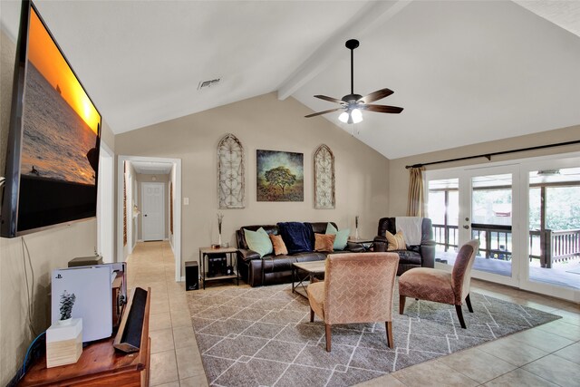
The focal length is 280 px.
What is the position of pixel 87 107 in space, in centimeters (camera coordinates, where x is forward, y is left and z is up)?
(187, 135, 57)

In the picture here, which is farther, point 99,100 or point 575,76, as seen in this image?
point 575,76

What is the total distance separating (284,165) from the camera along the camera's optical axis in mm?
5477

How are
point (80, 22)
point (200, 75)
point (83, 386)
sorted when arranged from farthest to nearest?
point (200, 75) → point (80, 22) → point (83, 386)

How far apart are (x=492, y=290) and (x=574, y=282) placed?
0.93 m

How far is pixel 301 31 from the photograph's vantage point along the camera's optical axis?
3080 millimetres

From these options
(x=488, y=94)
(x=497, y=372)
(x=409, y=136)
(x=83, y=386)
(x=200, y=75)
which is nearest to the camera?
(x=83, y=386)

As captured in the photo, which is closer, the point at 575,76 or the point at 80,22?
the point at 80,22

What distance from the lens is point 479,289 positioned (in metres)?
4.27

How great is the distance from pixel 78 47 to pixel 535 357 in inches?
163

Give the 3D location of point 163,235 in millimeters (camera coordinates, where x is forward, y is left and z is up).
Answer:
(9680, 4360, -1438)

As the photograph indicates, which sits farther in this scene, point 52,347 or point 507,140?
point 507,140

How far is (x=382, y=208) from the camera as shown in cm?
661

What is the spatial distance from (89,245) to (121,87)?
5.06ft

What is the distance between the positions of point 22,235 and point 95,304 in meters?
0.53

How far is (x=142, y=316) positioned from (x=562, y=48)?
180 inches

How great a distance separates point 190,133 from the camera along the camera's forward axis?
4.75 m

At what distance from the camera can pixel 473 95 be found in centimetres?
397

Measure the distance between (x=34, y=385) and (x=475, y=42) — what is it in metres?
4.47

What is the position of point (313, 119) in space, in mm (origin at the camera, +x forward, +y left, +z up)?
(5824, -480, 1542)

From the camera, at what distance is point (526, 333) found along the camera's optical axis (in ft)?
9.16

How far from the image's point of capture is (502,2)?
8.81 ft

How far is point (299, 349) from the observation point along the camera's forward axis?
2.47 metres
